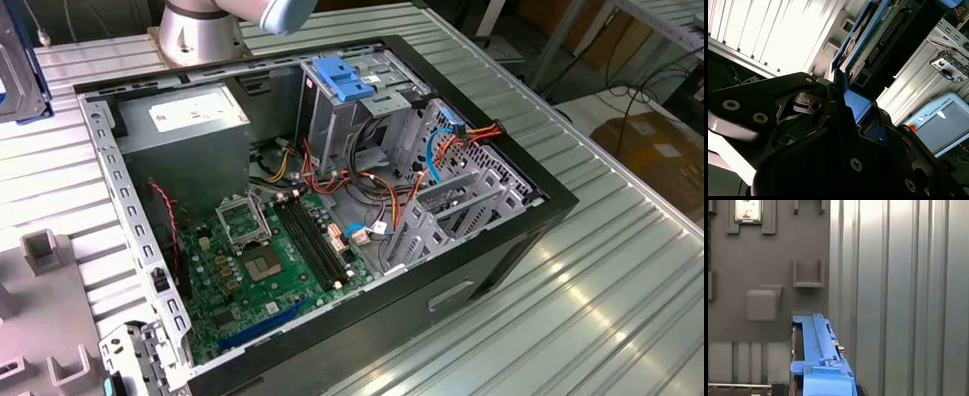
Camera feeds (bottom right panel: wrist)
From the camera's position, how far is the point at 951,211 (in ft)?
1.590

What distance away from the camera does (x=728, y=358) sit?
475mm

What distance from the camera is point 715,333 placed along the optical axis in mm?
463

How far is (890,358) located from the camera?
50.1 cm

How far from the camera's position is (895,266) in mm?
486

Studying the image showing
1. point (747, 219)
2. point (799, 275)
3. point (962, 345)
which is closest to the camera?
point (747, 219)

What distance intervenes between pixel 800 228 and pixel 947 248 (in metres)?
0.200

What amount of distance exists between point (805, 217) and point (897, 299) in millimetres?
166

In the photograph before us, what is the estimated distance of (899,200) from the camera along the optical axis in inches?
18.70

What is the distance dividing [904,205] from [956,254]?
96 millimetres

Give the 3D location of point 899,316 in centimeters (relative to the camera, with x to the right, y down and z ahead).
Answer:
(8.2, 2.4, 49.5)

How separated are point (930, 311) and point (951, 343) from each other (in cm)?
5.4

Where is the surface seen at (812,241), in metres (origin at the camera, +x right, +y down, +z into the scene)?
(-0.035, -0.075, 0.463)

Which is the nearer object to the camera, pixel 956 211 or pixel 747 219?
pixel 747 219

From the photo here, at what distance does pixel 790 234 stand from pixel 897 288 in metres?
0.162

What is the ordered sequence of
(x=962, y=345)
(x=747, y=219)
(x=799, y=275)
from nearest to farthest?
(x=747, y=219)
(x=799, y=275)
(x=962, y=345)

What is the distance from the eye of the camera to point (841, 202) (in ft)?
1.532

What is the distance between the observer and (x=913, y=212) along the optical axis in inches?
18.90

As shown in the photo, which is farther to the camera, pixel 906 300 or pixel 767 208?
pixel 906 300

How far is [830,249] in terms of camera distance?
47.4 cm

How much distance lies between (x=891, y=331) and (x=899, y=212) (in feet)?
0.524

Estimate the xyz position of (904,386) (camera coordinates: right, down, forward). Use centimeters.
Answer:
(8.8, 12.0, 50.8)
